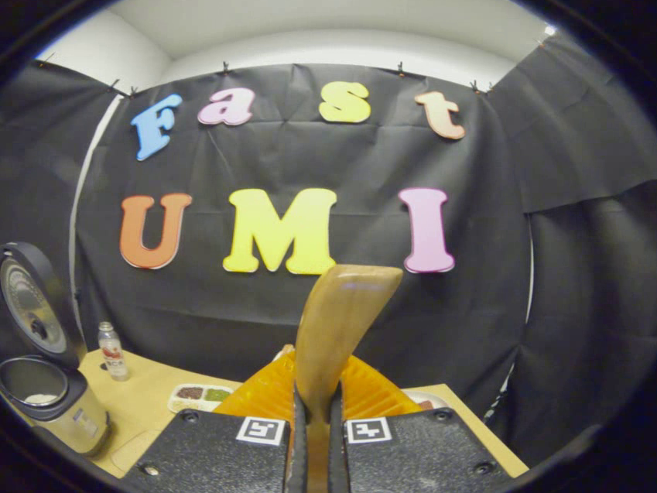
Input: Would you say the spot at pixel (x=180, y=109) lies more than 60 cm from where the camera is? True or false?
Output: True.
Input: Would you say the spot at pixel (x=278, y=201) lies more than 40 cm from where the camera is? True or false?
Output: True.
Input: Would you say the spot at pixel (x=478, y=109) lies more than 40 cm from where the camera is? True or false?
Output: True.
